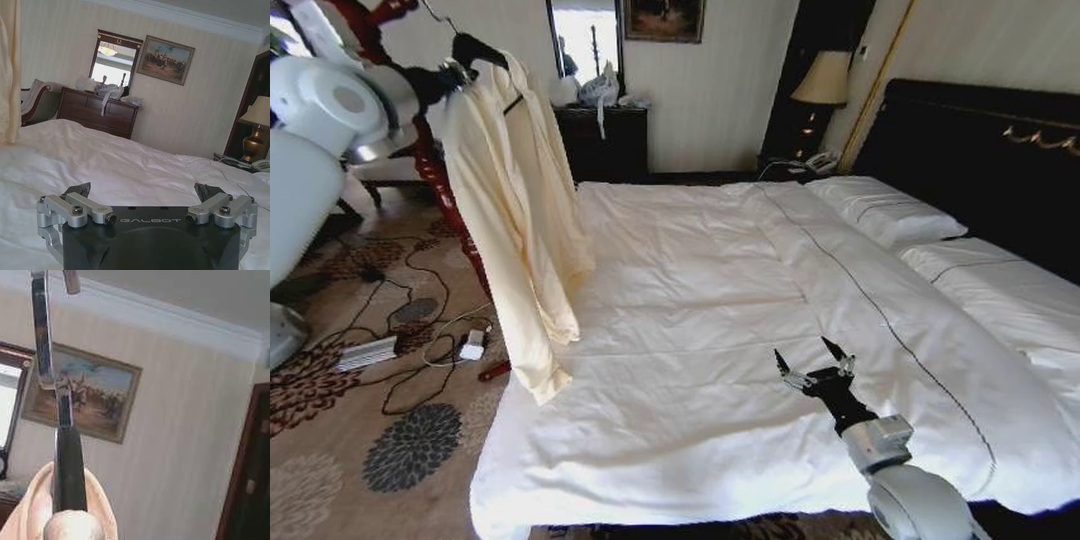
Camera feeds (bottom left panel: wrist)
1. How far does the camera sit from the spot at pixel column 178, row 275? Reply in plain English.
The depth is 3.10m.
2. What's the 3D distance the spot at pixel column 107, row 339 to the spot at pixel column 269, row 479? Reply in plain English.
Estimated: 1.69m.
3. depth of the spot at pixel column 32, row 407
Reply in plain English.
The camera is 3.31m from the spot at pixel column 32, row 407.
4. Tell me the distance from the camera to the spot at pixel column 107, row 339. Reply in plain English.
3.54m or so.
